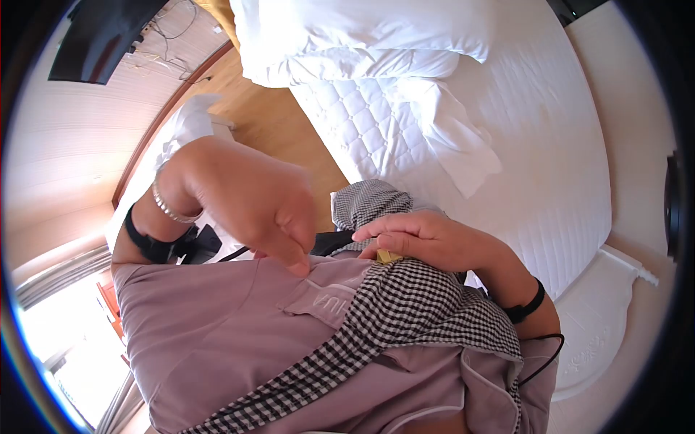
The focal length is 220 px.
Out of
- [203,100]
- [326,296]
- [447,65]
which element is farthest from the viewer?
[203,100]

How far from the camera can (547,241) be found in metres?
0.71

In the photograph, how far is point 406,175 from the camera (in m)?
0.72

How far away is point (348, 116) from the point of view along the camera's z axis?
2.160 feet

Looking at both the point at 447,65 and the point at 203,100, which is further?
the point at 203,100

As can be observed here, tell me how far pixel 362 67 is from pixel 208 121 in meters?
0.80

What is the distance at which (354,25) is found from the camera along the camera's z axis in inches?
13.69

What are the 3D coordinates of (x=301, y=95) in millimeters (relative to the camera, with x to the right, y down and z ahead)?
(-138, -354, 636)

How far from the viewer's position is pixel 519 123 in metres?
0.62

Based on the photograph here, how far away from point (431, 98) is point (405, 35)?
0.803ft

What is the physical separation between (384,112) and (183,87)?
5.309 feet

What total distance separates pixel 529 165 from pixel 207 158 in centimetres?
99.6

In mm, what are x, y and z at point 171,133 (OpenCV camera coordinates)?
(-816, -346, 763)

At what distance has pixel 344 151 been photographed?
0.69 meters

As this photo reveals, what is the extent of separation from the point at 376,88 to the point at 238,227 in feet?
2.13

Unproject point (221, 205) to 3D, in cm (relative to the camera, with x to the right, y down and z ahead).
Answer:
(-7.8, -0.1, 12.5)

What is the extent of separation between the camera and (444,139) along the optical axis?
2.100ft

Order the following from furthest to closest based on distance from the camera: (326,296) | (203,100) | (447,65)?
(203,100) > (447,65) > (326,296)

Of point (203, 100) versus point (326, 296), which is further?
point (203, 100)

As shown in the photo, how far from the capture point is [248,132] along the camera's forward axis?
1347mm

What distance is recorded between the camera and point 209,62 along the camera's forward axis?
3.869 ft

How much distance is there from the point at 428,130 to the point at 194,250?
69.7cm
